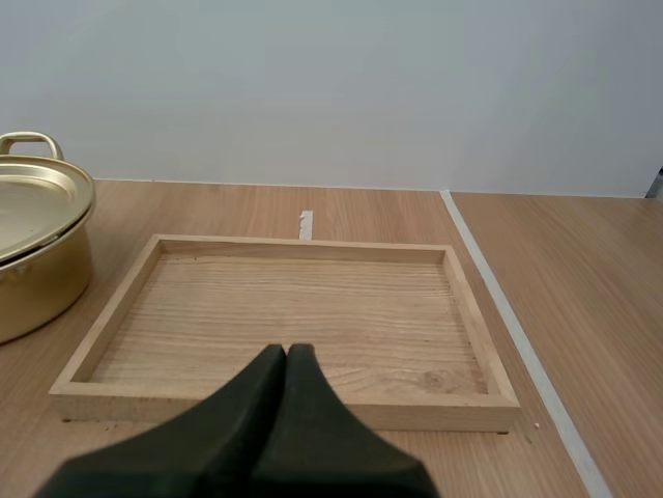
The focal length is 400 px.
So how far away from us is the tray at (291, 300) in this picture?
Answer:
12 inches
Depth to the spot at pixel (452, 48), please.
Answer:
16 inches
Need depth of the spot at pixel (36, 239) from the camera.
Answer:
10 inches
Camera-to-spot at pixel (217, 374) range?
Answer:
10 inches
What's the distance from my viewpoint to the spot at pixel (603, 266)?
Answer:
15 inches
Could you work out the distance between the spot at pixel (365, 107) and the spot at pixel (434, 47)?
Answer:
3 inches
Does the spot at pixel (365, 107) sit beyond the 11 inches mark from the camera?
Answer:
yes
